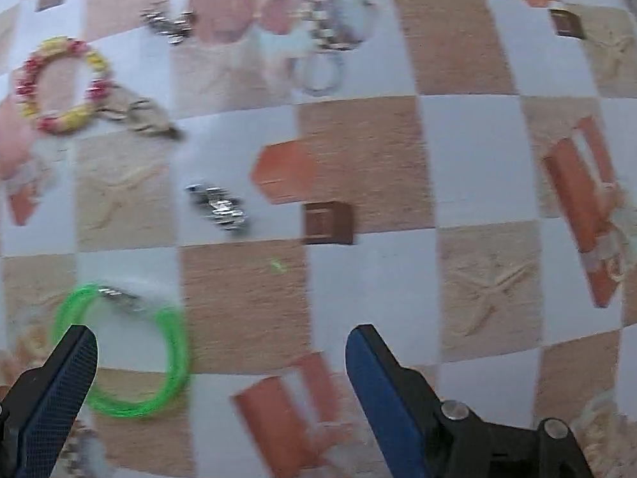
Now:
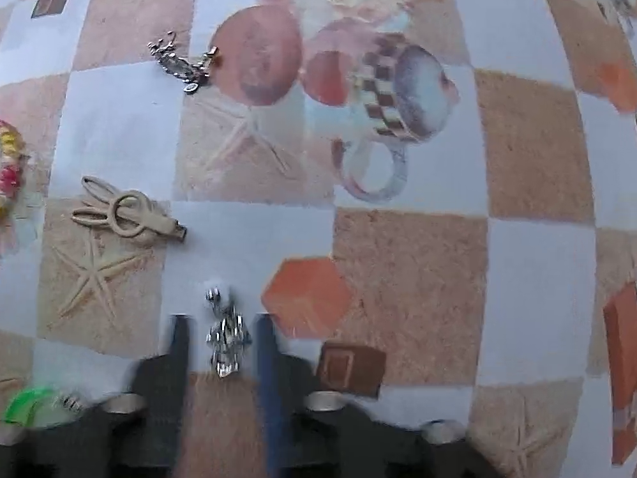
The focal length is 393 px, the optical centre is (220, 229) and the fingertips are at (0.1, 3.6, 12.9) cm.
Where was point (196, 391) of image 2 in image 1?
[209, 261]
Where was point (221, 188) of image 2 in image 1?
[207, 106]
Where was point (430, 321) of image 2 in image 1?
[385, 178]
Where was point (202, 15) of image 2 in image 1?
out of view
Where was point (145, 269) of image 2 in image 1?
[160, 175]
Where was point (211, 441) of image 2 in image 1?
[227, 304]
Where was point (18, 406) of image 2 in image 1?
[65, 312]
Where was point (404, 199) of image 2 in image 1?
[346, 91]
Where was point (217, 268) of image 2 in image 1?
[213, 162]
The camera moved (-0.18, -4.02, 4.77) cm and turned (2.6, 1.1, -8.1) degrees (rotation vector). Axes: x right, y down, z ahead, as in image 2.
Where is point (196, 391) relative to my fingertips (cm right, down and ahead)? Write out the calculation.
In image 1: (209, 261)
Lens distortion: too large to triangulate
Depth by eye ≈ 14.7 cm
Right of the camera ≈ -0.9 cm
Down from the camera ≈ 6.5 cm
Offset = (right, down, depth) - fingertips = (-0.9, 6.5, 14.7) - (0.1, 3.6, 12.9) = (-1.0, 2.9, 1.8) cm
Between the fingers? no
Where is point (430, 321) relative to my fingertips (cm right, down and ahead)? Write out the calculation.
In image 1: (385, 178)
Lens distortion: too large to triangulate
Depth by eye ≈ 13.0 cm
Right of the camera ≈ 7.9 cm
Down from the camera ≈ 3.5 cm
Offset = (right, down, depth) - fingertips = (7.9, 3.5, 13.0) - (0.1, 3.6, 12.9) = (7.8, -0.1, 0.1) cm
Between the fingers? no
